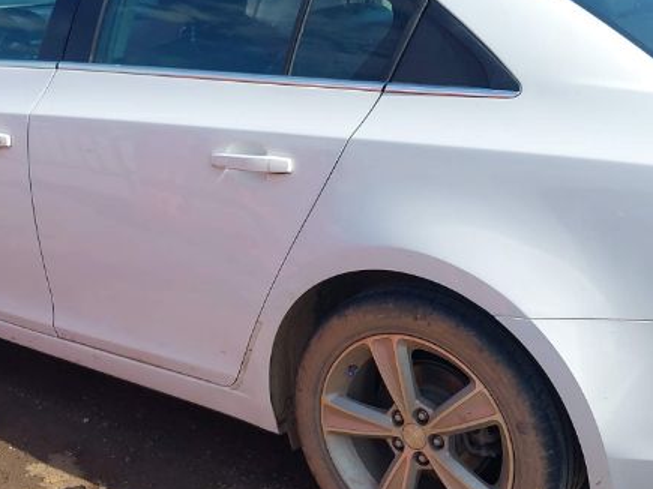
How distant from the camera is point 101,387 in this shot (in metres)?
4.01

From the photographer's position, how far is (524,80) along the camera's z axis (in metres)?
2.50

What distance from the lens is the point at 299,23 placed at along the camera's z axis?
2.89 m

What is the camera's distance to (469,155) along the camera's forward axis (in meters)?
2.47

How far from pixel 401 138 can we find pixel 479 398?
25.8 inches

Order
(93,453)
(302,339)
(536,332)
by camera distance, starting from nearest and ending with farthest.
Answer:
(536,332) < (302,339) < (93,453)

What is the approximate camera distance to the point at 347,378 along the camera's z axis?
112 inches

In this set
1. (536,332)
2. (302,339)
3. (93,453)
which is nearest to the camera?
(536,332)

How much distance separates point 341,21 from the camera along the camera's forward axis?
2.83 m

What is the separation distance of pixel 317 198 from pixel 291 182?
9cm

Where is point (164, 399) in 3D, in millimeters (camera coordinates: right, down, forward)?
(-594, 570, 3908)

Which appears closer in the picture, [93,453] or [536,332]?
[536,332]

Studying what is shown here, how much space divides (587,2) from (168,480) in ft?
6.24

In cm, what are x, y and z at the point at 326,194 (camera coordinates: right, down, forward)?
(0, -12, 267)

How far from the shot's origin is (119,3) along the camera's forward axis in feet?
10.7

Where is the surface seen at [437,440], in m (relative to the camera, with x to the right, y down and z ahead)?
(0.28, 0.50, 2.73)

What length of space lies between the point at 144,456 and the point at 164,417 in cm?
27

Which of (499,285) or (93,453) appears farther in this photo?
(93,453)

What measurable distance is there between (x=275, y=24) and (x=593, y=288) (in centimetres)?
117

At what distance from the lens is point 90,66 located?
3.25 m

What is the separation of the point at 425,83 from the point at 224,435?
5.18 feet

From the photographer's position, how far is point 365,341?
2.74 metres

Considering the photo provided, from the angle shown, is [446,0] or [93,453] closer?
[446,0]
